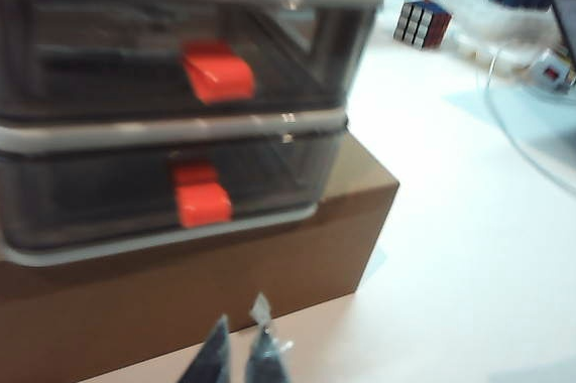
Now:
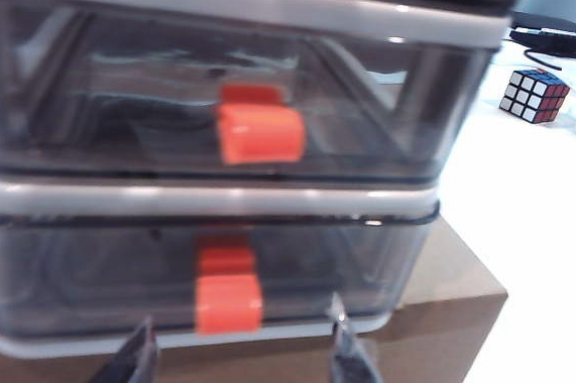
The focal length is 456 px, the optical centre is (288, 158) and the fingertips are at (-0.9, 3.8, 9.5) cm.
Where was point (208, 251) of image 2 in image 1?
[179, 170]
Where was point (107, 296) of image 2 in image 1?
[105, 211]
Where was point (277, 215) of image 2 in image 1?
[232, 138]
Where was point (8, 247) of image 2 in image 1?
[22, 179]
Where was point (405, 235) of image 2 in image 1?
[324, 146]
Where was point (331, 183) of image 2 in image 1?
[269, 111]
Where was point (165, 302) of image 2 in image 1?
[151, 212]
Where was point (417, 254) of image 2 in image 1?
[333, 160]
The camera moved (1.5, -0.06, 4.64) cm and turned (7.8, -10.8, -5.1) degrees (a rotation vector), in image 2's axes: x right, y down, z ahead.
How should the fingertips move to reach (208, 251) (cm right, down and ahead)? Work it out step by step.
Same point in image 1: (179, 170)
Lens distortion: small
Corrected for the turn = (179, 170) rotated by (-7.8, 10.8, 5.1) degrees = (263, 226)
Disparity in x = 263 - 208 = 55 px
Pixels from centre = 263 - 288 = -25 px
Depth = (focal length * move right - pixels from centre * move ahead) / disparity = (456 * 1.5 - (-25) * 4.64) / 55 = (684 - (-116)) / 55 = 800 / 55 = 14.5 cm
Right of the camera = (x - centre x) * depth / focal length = (208 - 288) * 14.5 / 456 = -2.5 cm
Down from the camera = (y - centre y) * depth / focal length = (251 - 158) * 14.5 / 456 = 3.0 cm
Offset = (right, down, depth) - fingertips = (-2.5, 3.0, 14.5) - (-0.9, 3.8, 9.5) = (-1.6, -0.8, 5.0) cm
Between the fingers? no
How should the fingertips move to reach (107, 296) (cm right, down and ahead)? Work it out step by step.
Same point in image 1: (105, 211)
Lens distortion: small
Corrected for the turn = (105, 211) rotated by (-7.8, 10.8, 5.1) degrees = (189, 258)
Disparity in x = 189 - 107 = 82 px
Pixels from centre = 189 - 288 = -99 px
Depth = (focal length * move right - pixels from centre * move ahead) / disparity = (456 * 1.5 - (-99) * 4.64) / 82 = (684 - (-459.36)) / 82 = 1143.36 / 82 = 13.9 cm
Right of the camera = (x - centre x) * depth / focal length = (107 - 288) * 13.9 / 456 = -5.5 cm
Down from the camera = (y - centre y) * depth / focal length = (296 - 158) * 13.9 / 456 = 4.2 cm
Offset = (right, down, depth) - fingertips = (-5.5, 4.2, 13.9) - (-0.9, 3.8, 9.5) = (-4.6, 0.4, 4.4) cm
Between the fingers? no
